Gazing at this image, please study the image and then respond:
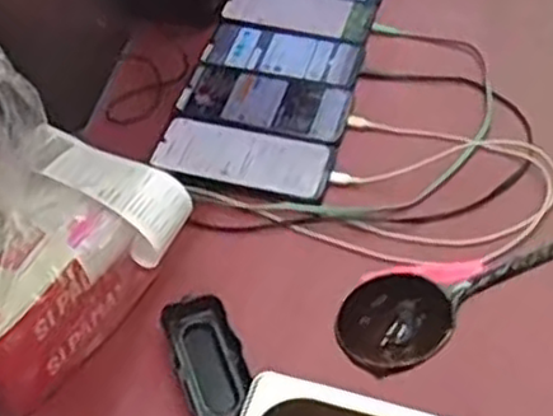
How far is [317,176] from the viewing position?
786 mm

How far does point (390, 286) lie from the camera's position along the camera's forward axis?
362 millimetres

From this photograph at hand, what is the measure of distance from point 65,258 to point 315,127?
0.33 meters

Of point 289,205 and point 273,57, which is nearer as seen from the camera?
point 289,205

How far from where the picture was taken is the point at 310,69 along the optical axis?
0.89 metres

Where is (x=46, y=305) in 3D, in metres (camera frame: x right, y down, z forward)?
(-0.159, 0.068, 0.580)

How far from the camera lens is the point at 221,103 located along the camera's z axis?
86.4 centimetres

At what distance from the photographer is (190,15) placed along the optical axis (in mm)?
931

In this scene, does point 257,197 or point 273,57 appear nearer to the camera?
point 257,197

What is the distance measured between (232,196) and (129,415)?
0.746ft

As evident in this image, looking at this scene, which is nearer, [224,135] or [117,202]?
[117,202]

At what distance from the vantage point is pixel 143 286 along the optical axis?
2.360ft

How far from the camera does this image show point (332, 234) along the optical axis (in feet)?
2.46

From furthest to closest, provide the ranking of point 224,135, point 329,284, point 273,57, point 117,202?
point 273,57
point 224,135
point 329,284
point 117,202

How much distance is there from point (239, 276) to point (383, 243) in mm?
128

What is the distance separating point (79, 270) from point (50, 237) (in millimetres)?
35

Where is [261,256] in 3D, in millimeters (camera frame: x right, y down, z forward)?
(-14, 43, 742)

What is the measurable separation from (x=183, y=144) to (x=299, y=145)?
0.11 metres

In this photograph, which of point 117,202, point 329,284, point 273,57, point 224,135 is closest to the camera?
point 117,202

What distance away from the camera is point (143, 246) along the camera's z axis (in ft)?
2.03

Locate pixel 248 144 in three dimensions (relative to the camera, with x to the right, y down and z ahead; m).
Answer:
(-0.027, -0.060, 0.814)

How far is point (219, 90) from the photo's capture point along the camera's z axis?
2.864 feet

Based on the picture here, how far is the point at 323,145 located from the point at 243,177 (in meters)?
0.09
